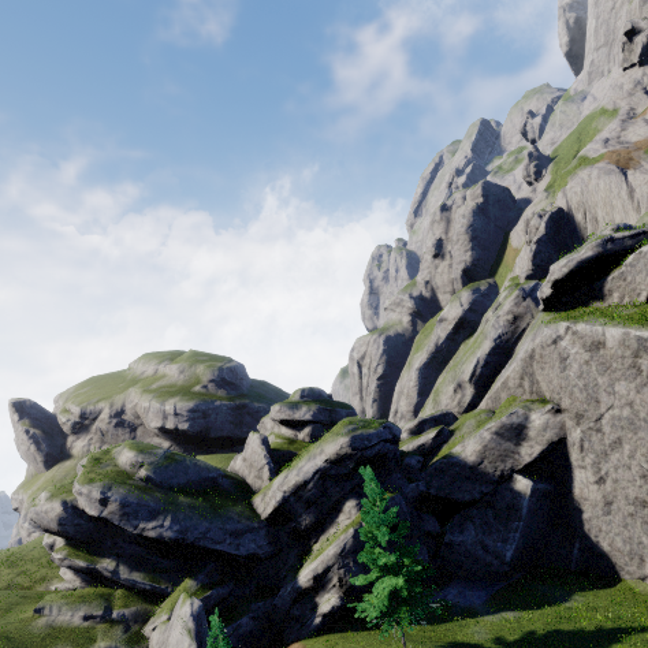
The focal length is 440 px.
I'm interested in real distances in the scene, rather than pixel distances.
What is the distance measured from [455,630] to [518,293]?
34313 mm

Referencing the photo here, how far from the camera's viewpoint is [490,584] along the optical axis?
30953 mm

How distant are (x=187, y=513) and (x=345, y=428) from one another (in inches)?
501

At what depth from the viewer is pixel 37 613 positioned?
30277 millimetres

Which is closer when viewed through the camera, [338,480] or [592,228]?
[338,480]

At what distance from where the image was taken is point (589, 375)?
28.3 metres

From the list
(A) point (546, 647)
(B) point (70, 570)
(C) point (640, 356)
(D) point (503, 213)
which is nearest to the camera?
(A) point (546, 647)

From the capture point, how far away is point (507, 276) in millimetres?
67345

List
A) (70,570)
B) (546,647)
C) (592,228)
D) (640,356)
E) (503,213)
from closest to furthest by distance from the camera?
(546,647), (640,356), (70,570), (592,228), (503,213)

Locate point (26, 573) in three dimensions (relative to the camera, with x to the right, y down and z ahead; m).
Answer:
(-24.49, 20.84, 37.89)

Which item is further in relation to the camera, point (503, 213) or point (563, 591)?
point (503, 213)

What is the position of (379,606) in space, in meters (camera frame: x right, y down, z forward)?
(2.87, 14.38, 21.58)

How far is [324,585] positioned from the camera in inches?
1140

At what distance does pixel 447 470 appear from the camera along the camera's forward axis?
33.0 meters

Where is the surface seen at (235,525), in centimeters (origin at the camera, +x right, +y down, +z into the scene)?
(-621, 1458, 3164)

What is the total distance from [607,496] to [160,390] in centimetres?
5395

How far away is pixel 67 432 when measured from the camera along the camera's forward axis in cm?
6543

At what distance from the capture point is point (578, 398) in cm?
2933

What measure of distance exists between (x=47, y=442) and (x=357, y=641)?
55777 mm

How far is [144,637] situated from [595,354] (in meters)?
35.1

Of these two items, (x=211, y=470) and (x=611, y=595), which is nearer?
(x=611, y=595)

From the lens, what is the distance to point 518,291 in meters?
47.9

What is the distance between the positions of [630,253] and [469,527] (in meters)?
24.2
